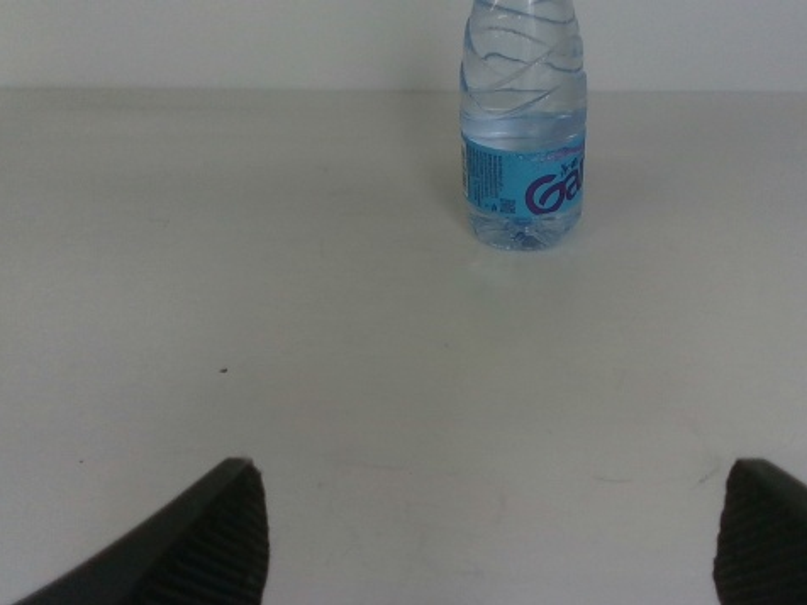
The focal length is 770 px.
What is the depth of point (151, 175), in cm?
52.2
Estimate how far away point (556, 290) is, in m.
0.395
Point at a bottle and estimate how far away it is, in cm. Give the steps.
Position in the image: (524, 77)
Edge pixels: (461, 125), (584, 125)
Size in pixels = 584 - 461 = 123 px
Actual size ~ 6.4 cm
Distance = focal length * actual size / size in pixels = 770 * 6.4 / 123 = 40.1 cm
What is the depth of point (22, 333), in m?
0.385
